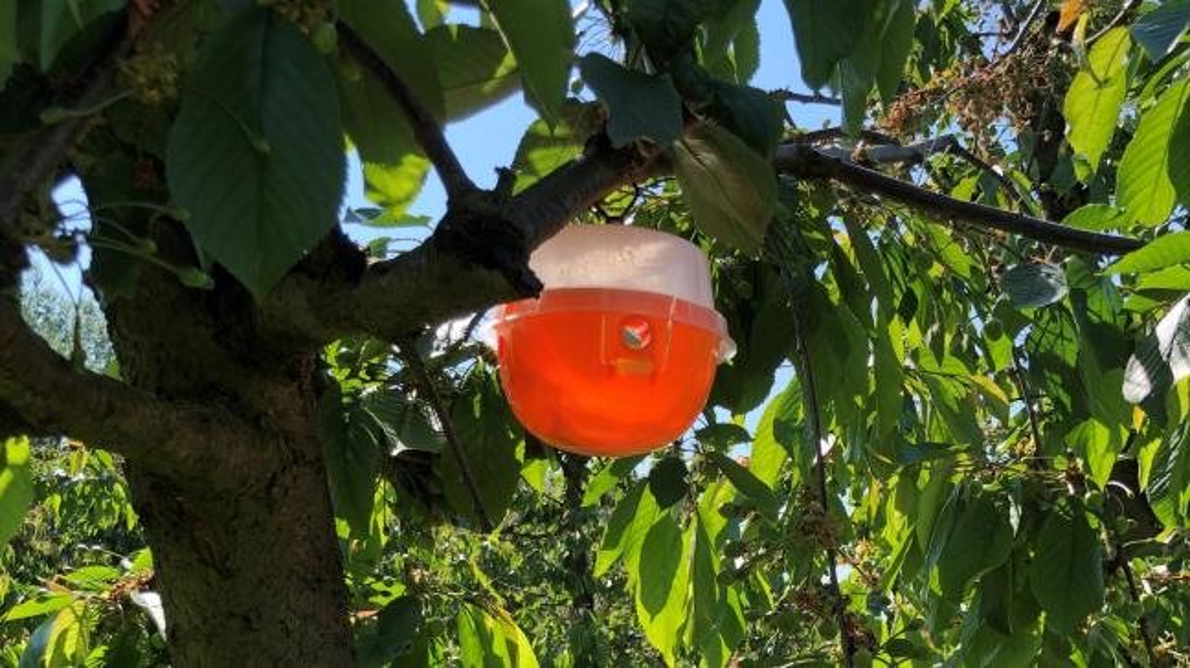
Operator: is the insect trap at pixel 612,340 closer than 600mm to the camera
Robot: no
Operator: How far off is the small twig at pixel 944,204 from whoever took this picture (millimetres)?
Robot: 1311mm, roughly.
Operator: Is the green leaf at pixel 258,147 more than 390mm from where the picture was taken?
Robot: yes
Operator: Looking at this photo, what's the depth of the point at 250,107 (millimetres)?
Robot: I'd estimate 830mm.
